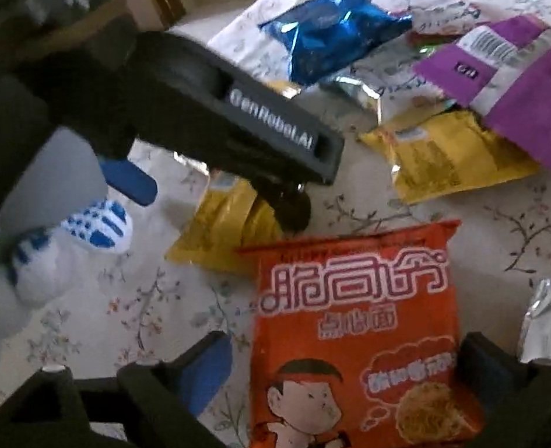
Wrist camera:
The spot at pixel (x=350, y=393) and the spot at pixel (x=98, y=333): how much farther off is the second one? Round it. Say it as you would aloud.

twelve centimetres

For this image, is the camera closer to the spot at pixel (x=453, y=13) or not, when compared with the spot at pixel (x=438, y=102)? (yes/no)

no

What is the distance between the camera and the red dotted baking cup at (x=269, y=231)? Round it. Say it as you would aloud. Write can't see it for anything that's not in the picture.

can't see it

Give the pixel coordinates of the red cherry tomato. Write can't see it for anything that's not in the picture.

can't see it

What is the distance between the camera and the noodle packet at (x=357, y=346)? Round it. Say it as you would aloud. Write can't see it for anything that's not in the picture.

twelve centimetres

